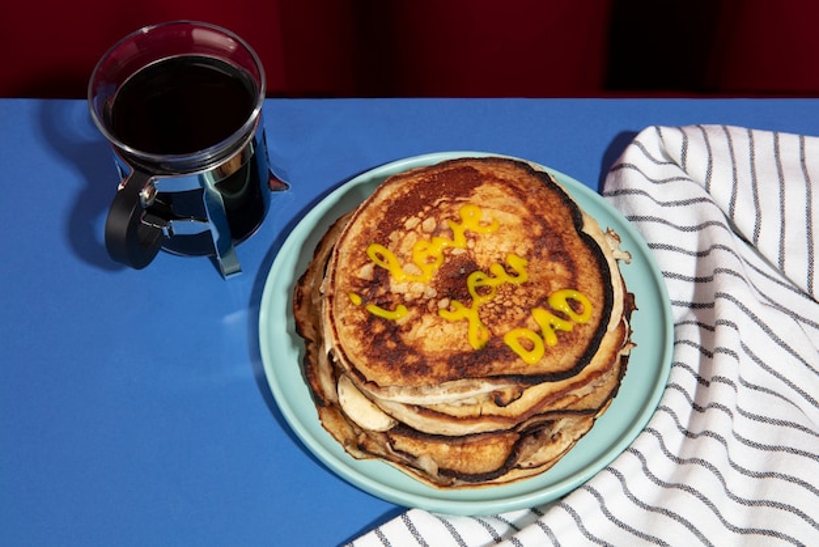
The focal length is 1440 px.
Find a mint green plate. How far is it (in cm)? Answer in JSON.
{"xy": [487, 497], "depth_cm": 79.2}
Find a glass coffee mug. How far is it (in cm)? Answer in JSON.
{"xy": [182, 141], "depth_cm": 82.5}
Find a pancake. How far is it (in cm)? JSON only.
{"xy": [463, 322], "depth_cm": 78.8}
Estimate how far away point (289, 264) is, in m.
0.87
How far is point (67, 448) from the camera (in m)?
0.85
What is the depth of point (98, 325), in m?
0.89
